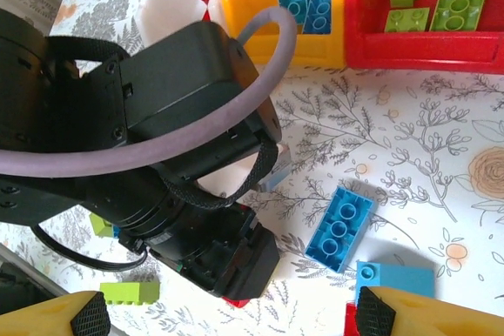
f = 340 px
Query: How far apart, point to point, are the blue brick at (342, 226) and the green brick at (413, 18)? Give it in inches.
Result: 7.2
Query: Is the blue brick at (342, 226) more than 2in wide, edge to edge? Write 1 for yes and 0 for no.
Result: 0
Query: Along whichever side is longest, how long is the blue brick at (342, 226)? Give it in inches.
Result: 2.5
